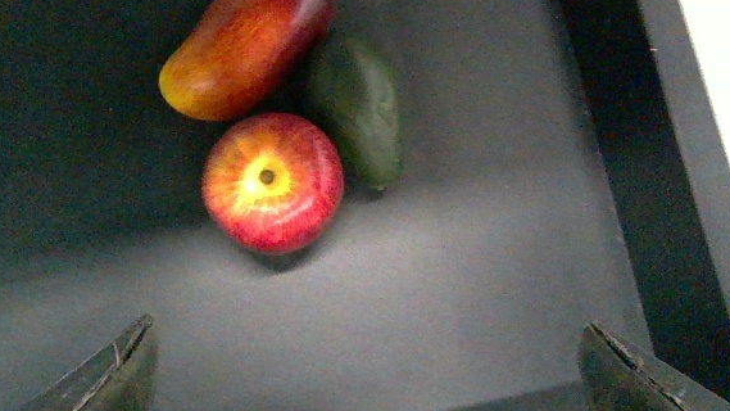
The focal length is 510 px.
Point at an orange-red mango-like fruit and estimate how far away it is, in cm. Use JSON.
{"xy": [246, 41], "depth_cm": 27.8}
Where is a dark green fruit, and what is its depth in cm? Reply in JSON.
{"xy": [354, 107], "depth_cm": 27.8}
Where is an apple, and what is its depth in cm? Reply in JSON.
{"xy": [272, 181], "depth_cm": 25.4}
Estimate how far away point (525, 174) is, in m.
0.331
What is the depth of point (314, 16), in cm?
28.9
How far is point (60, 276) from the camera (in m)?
0.310
